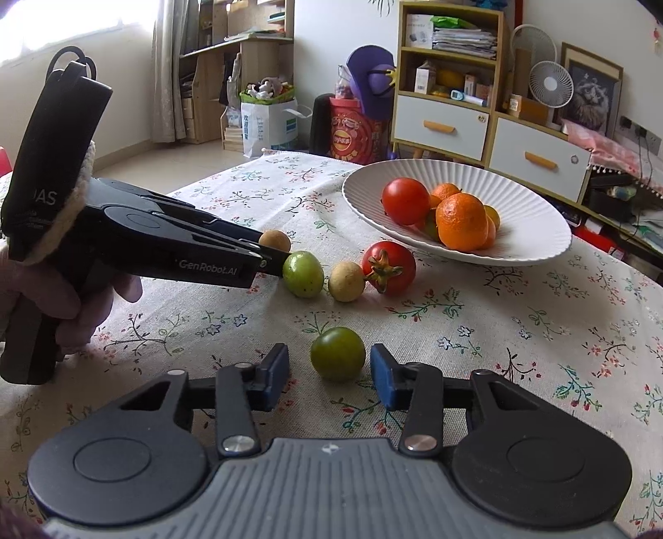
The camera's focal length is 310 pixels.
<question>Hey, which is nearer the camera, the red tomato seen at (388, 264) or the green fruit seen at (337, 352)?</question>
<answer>The green fruit</answer>
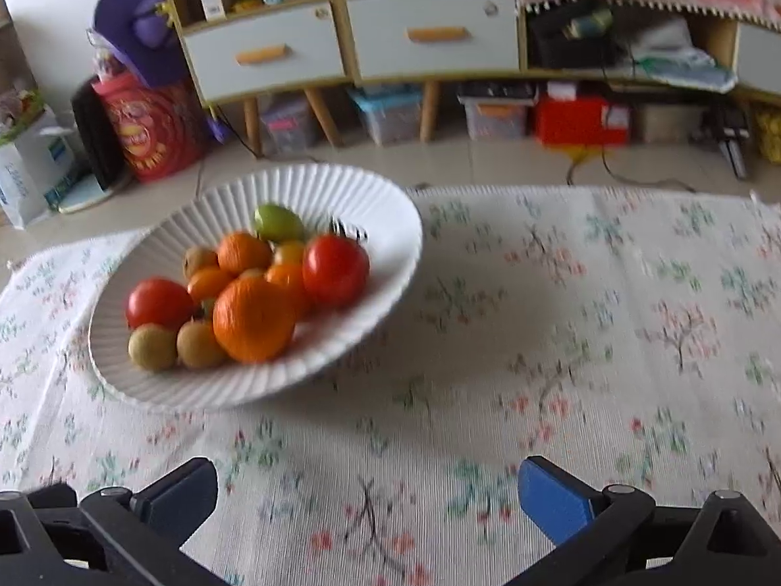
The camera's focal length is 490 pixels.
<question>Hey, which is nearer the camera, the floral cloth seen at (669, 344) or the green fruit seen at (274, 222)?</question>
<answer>The floral cloth</answer>
